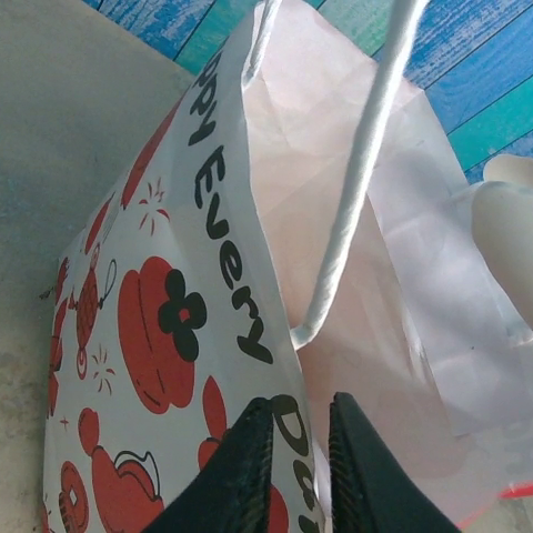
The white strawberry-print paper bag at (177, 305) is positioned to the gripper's left.
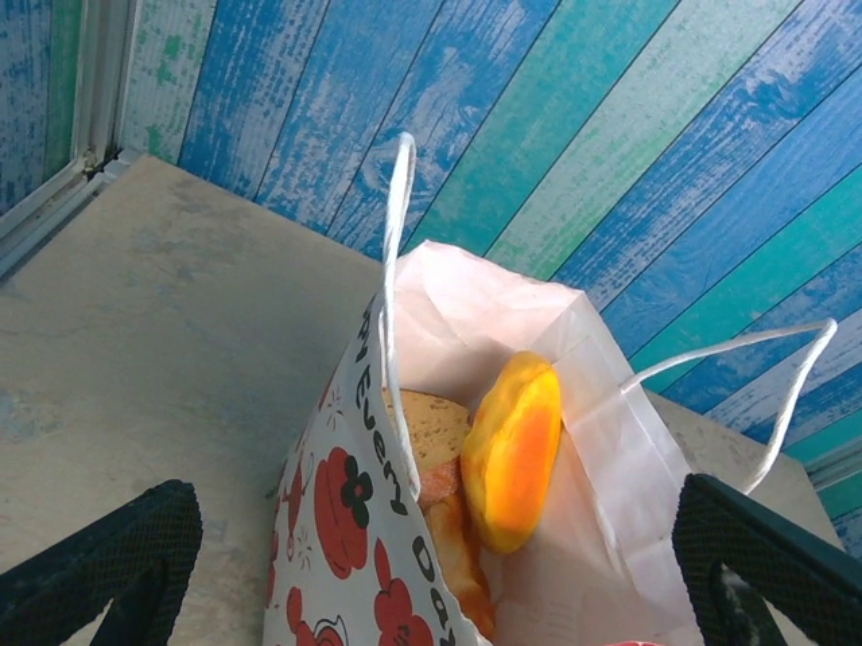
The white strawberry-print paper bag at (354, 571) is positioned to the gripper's left.
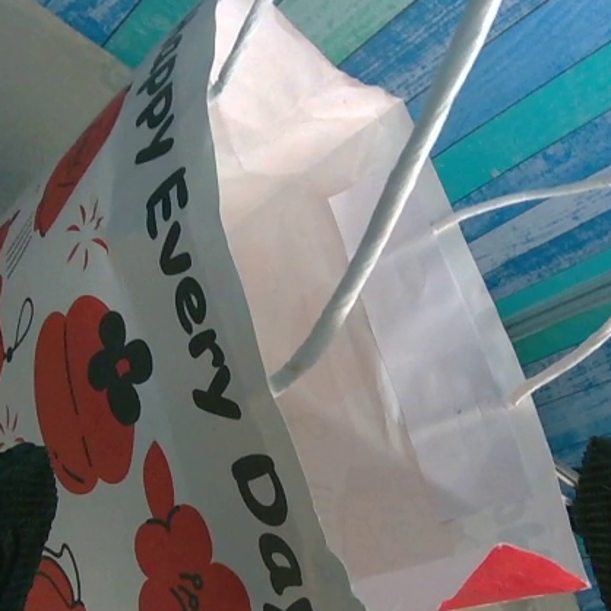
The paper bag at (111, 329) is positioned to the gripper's left.
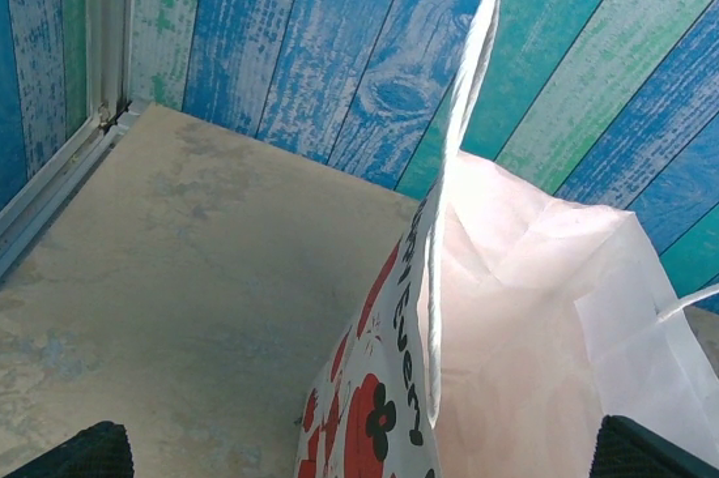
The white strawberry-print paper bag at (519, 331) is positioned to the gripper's right.
